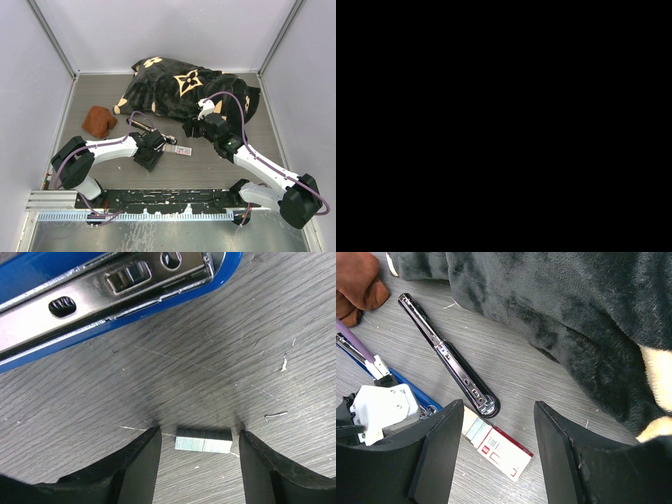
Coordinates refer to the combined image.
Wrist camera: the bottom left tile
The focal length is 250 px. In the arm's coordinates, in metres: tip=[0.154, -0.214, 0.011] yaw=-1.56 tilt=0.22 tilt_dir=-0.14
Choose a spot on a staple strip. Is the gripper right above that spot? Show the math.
Staple strip: pixel (203, 441)
Spot straight below the gripper: (198, 432)
Offset right in the image ≈ 0.003 m
Offset up in the image ≈ -0.006 m
Image right, in the arm's axes = (cos(yaw), sin(yaw)) = (cos(-1.56), sin(-1.56)) = (0.011, -1.000)
Image up, in the arm's axes = (-sin(yaw), cos(yaw)) = (1.000, 0.011)
Move = offset right × image right + offset up × image up = 0.003 × (0.011, -1.000) + (-0.006) × (1.000, 0.011) = (-0.006, -0.003) m
Goal = tip + move = (0.154, -0.214) + (-0.006, -0.003) = (0.148, -0.217) m
Length of the move = √((-0.006)² + (-0.003)²) = 0.007 m
Lined up (within 0.02 m)? 0.007 < 0.02, so yes
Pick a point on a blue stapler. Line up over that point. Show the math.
Blue stapler: pixel (113, 289)
Spot straight below the gripper: (198, 432)
Offset right in the image ≈ -0.026 m
Offset up in the image ≈ 0.087 m
Image right, in the arm's axes = (cos(yaw), sin(yaw)) = (cos(-1.56), sin(-1.56)) = (0.011, -1.000)
Image up, in the arm's axes = (-sin(yaw), cos(yaw)) = (1.000, 0.011)
Move = offset right × image right + offset up × image up = -0.026 × (0.011, -1.000) + 0.087 × (1.000, 0.011) = (0.087, 0.027) m
Goal = tip + move = (0.154, -0.214) + (0.087, 0.027) = (0.241, -0.187) m
Length of the move = √(0.087² + 0.027²) = 0.091 m
Lined up already (within 0.02 m)? 0.091 ≥ 0.02, so no
